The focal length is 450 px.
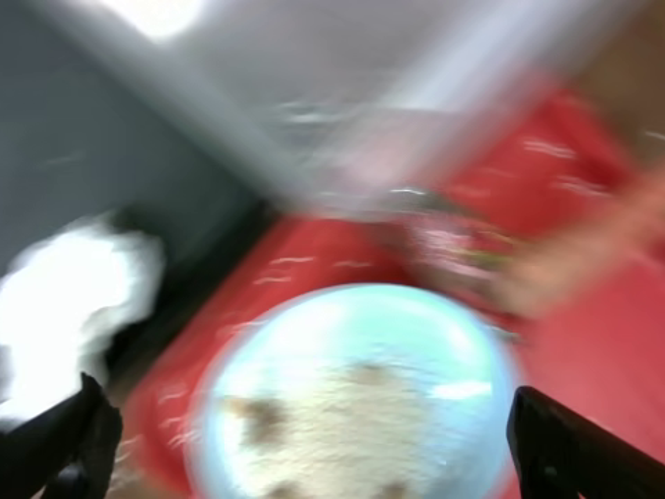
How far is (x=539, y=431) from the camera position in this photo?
0.084 meters

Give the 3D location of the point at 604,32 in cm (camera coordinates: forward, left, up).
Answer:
(24.1, -14.3, 11.4)

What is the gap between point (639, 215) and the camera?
9.01 inches

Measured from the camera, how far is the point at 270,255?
0.236m

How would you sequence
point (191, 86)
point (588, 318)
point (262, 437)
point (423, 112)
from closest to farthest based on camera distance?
point (191, 86), point (423, 112), point (262, 437), point (588, 318)

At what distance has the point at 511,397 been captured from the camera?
0.259 meters

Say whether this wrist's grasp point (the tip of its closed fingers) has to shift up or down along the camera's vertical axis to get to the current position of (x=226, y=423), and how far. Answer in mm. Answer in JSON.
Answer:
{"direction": "down", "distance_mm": 65}

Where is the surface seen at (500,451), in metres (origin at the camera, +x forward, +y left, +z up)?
(0.270, -0.100, -0.120)

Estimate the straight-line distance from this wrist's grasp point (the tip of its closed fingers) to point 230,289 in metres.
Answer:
0.145

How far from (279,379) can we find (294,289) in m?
0.052

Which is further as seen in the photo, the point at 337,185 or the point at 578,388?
the point at 578,388

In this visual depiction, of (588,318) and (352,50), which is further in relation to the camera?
(588,318)

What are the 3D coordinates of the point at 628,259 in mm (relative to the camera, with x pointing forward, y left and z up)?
(273, -176, -6)

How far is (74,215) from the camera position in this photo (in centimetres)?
22.0

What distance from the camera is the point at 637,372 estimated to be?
0.293 m

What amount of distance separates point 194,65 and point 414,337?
0.183 m

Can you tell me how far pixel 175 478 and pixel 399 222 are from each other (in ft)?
0.638

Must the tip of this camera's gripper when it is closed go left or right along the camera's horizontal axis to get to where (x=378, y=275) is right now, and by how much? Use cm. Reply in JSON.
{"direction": "right", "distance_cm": 3.0}

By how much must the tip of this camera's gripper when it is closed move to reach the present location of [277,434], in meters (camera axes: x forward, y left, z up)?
(0.160, 0.027, -0.072)

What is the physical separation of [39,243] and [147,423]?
113 mm

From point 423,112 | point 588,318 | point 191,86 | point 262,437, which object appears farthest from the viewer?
point 588,318

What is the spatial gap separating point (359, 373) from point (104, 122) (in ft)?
0.615

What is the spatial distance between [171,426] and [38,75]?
0.195 metres

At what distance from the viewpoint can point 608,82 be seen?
0.248 meters

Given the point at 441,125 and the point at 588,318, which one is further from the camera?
the point at 588,318

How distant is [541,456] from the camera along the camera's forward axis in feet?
0.274

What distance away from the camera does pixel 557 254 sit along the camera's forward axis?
0.746 ft
